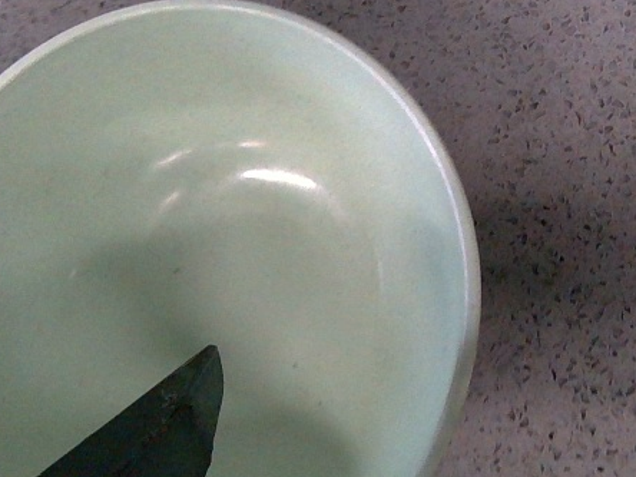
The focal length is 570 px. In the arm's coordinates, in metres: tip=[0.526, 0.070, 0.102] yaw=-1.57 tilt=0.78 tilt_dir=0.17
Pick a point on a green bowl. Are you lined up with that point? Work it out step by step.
Green bowl: pixel (192, 175)
Going straight down, the gripper lands at: (442, 361)
Gap right in the picture ≈ -0.074 m
Gap up in the picture ≈ 0.052 m
Picture right, in the arm's axes = (cos(yaw), sin(yaw)) = (cos(-1.57), sin(-1.57)) = (0.001, -1.000)
Picture up, in the arm's axes = (-sin(yaw), cos(yaw)) = (1.000, 0.001)
Move = gap right × picture right + gap up × picture up = -0.074 × (0.001, -1.000) + 0.052 × (1.000, 0.001) = (0.052, 0.074) m
Goal = tip + move = (0.526, 0.070) + (0.052, 0.074) = (0.578, 0.144) m
Length of the move = √(0.052² + 0.074²) = 0.090 m
Lined up (within 0.02 m)? 0.090 ≥ 0.02, so no
